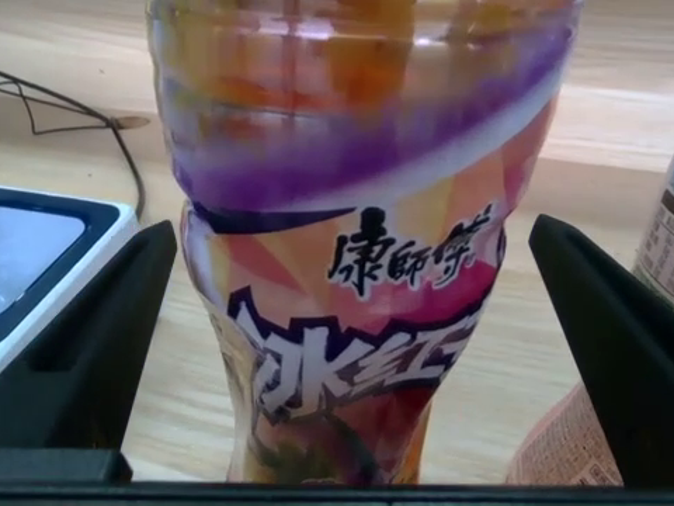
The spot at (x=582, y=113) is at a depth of 417 millimetres.
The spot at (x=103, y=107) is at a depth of 541 millimetres.
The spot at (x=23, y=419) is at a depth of 65 millimetres.
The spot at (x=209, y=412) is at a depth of 205 millimetres.
